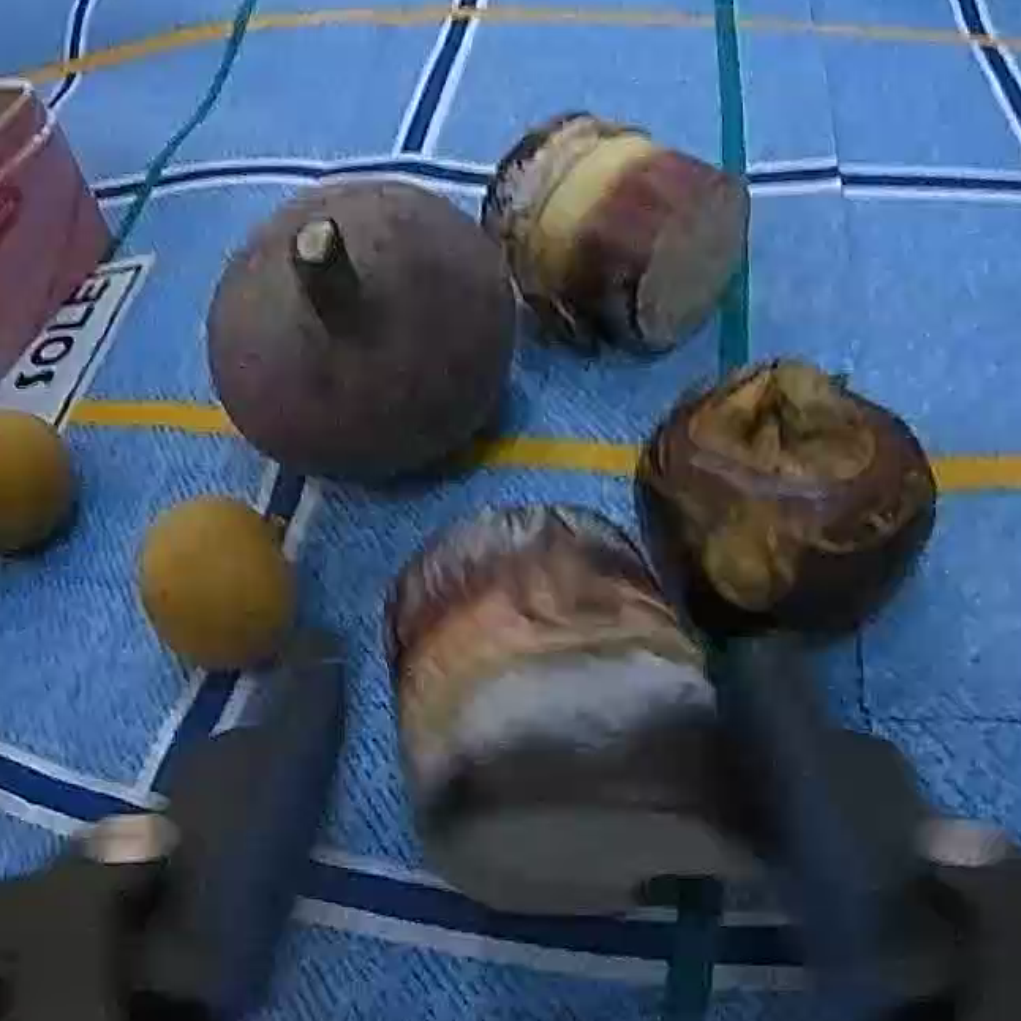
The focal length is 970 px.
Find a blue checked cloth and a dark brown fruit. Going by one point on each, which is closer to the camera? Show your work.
Blue checked cloth: at (1020, 215), depth ≈ 18.8 cm
Dark brown fruit: at (783, 493), depth ≈ 12.3 cm
Comparison: 12.3 < 18.8
Closer to the camera: dark brown fruit
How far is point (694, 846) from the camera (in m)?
0.094
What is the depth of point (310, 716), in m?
0.097
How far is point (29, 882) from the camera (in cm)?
6.7
